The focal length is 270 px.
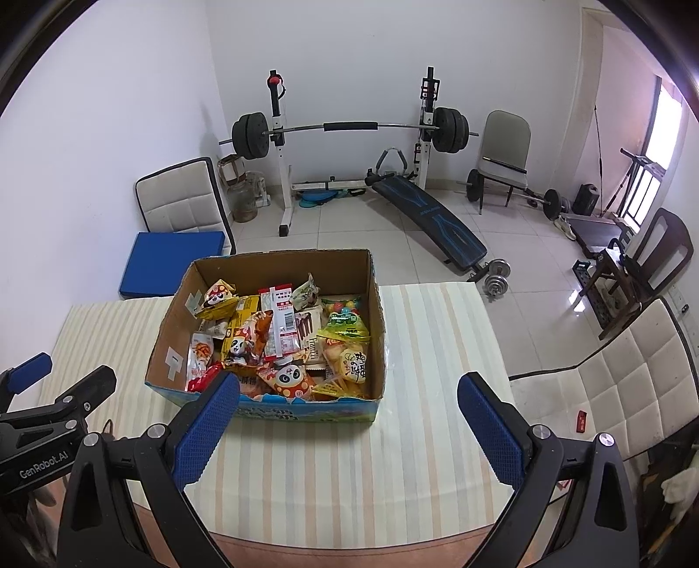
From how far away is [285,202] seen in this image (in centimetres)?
182.9

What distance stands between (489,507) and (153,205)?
1357mm

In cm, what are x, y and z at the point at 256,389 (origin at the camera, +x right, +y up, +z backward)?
(-13.8, -13.5, -35.6)

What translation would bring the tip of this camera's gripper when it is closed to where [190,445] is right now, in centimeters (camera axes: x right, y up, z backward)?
(-5.4, -1.3, 6.2)

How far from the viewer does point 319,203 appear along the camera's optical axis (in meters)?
1.95

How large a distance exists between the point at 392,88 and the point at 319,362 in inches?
71.28

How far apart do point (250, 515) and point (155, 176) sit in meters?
1.12

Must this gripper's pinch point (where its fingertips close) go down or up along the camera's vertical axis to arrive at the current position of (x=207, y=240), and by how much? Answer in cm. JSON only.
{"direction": "up", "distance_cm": 24.8}

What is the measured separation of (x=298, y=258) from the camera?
0.43 m

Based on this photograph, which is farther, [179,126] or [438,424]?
[179,126]

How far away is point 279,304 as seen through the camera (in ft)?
1.38

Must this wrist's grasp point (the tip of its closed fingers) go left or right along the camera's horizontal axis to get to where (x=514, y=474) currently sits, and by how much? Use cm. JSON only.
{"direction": "right", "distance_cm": 5.1}

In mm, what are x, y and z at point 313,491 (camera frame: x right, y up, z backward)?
(-50, -259, -286)

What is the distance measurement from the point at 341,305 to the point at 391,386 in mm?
151

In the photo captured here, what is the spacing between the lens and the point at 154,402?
0.35m

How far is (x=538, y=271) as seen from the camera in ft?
4.81

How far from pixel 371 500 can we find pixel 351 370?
18.5 cm

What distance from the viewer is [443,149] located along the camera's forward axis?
142.3 cm

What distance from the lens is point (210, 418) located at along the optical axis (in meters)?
0.08

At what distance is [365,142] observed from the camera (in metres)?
1.70

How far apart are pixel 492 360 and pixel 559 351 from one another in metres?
1.15

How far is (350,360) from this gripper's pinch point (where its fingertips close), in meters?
0.22

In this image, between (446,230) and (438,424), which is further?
(446,230)

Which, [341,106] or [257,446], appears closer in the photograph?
[257,446]

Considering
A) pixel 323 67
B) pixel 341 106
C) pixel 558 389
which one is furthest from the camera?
pixel 341 106

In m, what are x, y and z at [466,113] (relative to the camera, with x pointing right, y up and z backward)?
(0.830, 1.318, -1.478)

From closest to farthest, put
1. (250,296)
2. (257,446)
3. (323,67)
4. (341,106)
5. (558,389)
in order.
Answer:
(257,446)
(250,296)
(558,389)
(323,67)
(341,106)
